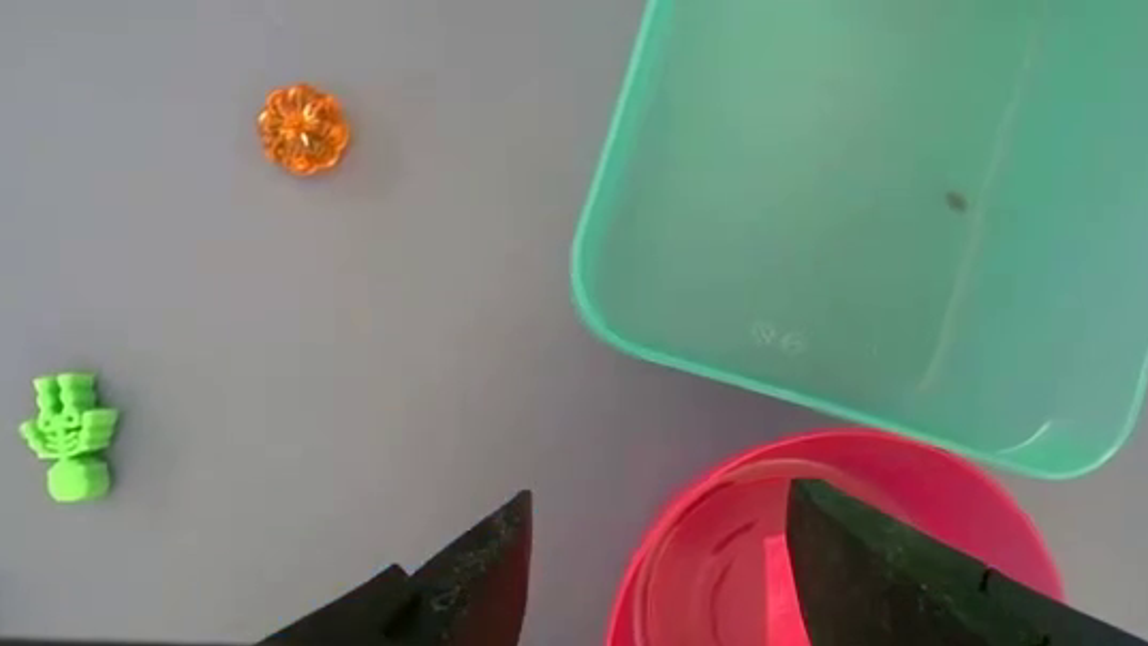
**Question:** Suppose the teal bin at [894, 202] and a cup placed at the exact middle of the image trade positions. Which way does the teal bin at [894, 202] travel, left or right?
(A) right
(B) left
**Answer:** B

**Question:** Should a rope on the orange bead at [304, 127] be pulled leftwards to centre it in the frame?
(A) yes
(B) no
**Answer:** B

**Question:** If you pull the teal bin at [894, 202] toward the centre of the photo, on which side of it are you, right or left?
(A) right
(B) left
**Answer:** B

